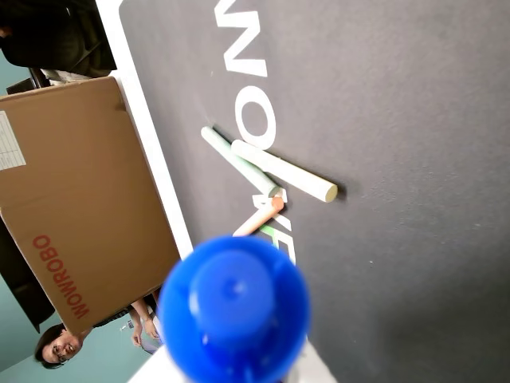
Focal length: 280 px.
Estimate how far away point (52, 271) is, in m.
0.445
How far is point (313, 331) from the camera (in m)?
0.207
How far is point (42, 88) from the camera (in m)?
0.392
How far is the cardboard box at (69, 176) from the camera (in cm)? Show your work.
Real size ≈ 39.6 cm
Endpoints: (38, 89), (117, 312)
Size in pixels = √((117 − 38)² + (312 − 89)²) = 237 px
Depth = focal length × real size / size in pixels = 280 × 39.6 / 237 = 46.8 cm
